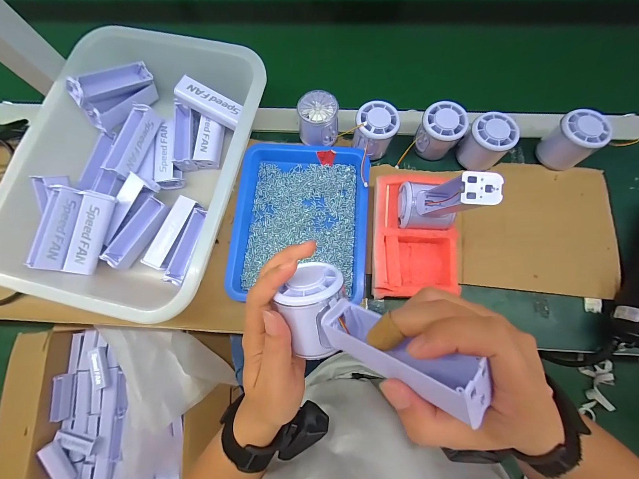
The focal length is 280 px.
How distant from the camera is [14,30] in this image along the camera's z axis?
1.043ft

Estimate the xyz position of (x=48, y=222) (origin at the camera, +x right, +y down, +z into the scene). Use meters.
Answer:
(-0.323, -0.020, 0.334)

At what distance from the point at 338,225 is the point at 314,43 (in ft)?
2.246

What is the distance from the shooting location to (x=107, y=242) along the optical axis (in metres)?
0.363

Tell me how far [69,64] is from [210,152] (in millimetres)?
199

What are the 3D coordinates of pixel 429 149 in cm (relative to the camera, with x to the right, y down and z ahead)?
(15.1, -12.3, 38.3)

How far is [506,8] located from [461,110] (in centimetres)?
33.0

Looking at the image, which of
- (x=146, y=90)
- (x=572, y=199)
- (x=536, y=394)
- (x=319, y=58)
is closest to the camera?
(x=536, y=394)

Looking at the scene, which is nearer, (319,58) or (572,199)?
(572,199)

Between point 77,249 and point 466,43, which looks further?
point 466,43

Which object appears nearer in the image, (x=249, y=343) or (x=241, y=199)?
(x=249, y=343)

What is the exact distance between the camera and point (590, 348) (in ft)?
1.084

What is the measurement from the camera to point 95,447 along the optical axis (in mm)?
684

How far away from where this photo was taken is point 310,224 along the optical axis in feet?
1.267

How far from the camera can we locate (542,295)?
0.352 m

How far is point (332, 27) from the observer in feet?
2.477

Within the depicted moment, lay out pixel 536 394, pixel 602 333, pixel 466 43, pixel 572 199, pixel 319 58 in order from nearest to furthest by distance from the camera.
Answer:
pixel 536 394, pixel 602 333, pixel 572 199, pixel 466 43, pixel 319 58

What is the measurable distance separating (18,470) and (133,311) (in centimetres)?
75.8

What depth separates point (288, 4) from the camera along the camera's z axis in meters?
0.725

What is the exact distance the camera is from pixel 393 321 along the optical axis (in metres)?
0.162

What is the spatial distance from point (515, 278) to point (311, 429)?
1.003ft

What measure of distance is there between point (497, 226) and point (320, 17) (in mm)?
728

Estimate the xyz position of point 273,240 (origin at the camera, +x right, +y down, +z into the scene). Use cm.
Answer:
(-6.3, 0.1, 38.0)
